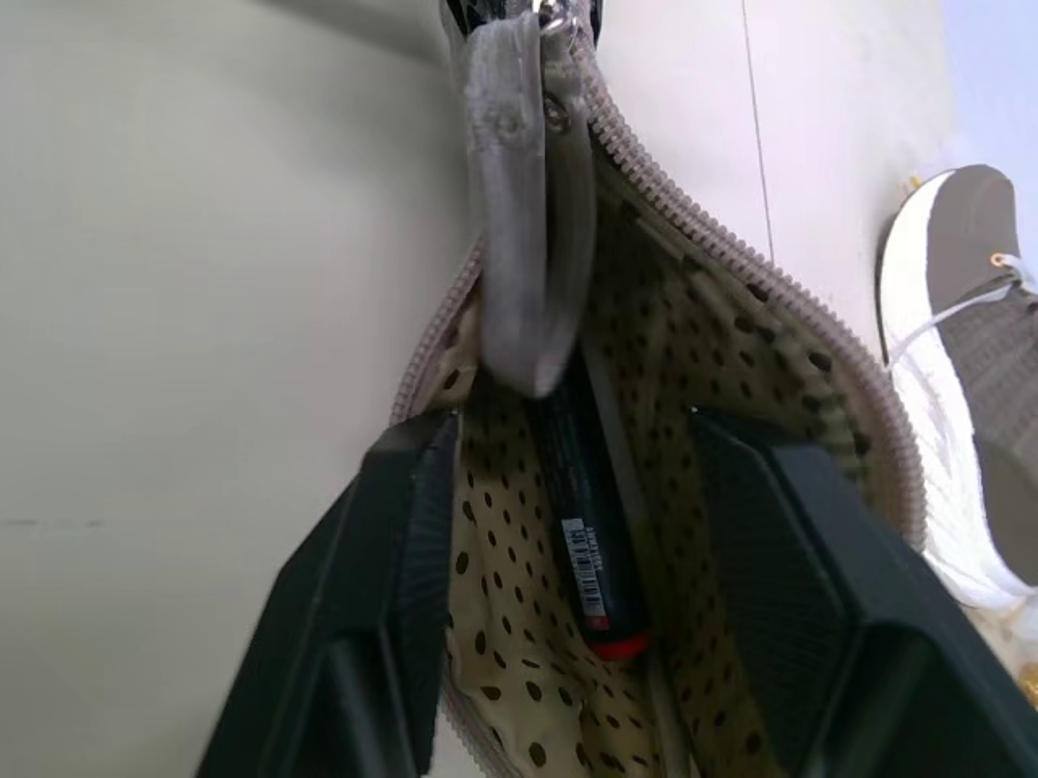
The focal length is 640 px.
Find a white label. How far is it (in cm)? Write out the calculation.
Location: (581, 543)
Endpoints: (575, 518), (600, 616)
Size in pixels = sqrt((600 - 575)^2 + (616 - 518)^2) = 101 px
Real size ≈ 2.2 cm
Depth = focal length * real size / size in pixels = 640 * 2.2 / 101 = 13.9 cm
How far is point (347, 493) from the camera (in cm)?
7.5
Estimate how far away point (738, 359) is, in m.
0.103
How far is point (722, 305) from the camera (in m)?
0.099
